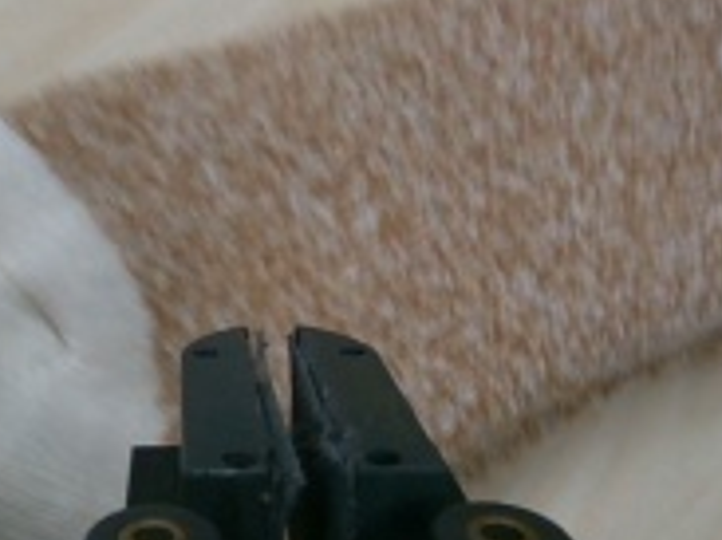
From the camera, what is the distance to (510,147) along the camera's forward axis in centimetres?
17.9

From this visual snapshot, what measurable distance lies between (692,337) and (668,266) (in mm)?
14

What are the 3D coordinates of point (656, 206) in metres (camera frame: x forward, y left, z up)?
(0.178, -0.055, 0.012)

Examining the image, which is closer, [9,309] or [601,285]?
[9,309]

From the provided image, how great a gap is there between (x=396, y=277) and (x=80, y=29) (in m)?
0.095

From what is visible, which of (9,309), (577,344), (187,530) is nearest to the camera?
(187,530)

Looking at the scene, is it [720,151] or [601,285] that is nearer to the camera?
[601,285]

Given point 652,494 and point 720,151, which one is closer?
point 652,494

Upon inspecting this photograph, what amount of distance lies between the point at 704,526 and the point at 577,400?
3.2 cm

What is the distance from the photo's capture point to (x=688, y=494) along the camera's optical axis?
0.168 metres

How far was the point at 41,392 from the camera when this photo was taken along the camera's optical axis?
0.130 meters

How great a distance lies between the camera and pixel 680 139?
0.613 ft

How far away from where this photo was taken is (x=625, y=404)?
175 millimetres

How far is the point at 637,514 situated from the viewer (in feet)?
0.538

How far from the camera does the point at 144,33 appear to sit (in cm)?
19.4

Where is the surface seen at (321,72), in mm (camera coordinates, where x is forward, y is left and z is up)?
(178, 9, 40)

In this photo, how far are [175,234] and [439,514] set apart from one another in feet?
0.305

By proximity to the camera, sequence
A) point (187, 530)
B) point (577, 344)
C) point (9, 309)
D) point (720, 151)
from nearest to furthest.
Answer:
point (187, 530) < point (9, 309) < point (577, 344) < point (720, 151)

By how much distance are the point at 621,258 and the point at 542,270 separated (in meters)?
0.016

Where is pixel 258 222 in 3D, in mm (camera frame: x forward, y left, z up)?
(160, 19, 9)

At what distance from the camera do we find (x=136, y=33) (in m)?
0.193

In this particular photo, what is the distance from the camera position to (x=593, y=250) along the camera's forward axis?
170 mm

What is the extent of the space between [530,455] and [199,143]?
0.281 ft
